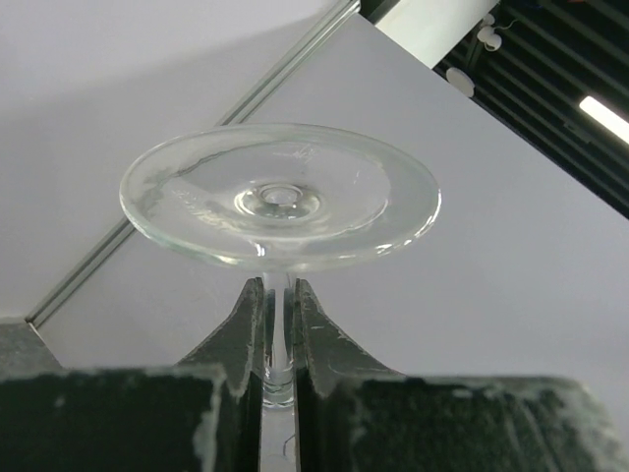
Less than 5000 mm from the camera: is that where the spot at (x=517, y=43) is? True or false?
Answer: true
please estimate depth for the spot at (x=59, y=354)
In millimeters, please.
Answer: 822 mm
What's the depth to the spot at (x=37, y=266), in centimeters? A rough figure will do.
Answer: 76 cm
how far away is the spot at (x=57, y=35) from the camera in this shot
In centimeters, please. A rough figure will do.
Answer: 50 cm
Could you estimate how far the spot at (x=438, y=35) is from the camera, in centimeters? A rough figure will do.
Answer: 175 cm
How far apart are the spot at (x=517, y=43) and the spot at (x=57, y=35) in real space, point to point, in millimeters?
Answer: 2306 mm
